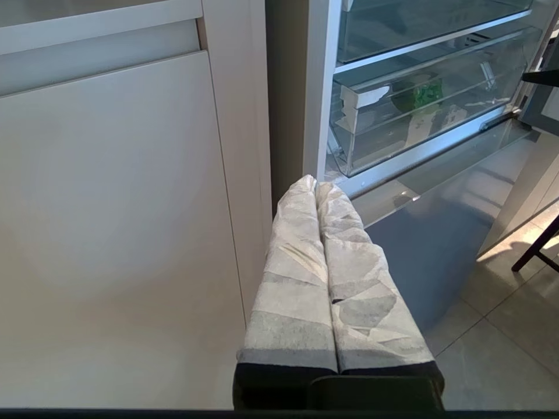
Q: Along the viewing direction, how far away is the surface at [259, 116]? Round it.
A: about 47 centimeters
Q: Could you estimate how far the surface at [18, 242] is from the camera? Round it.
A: about 39 centimeters
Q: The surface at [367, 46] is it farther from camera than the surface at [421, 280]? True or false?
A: false
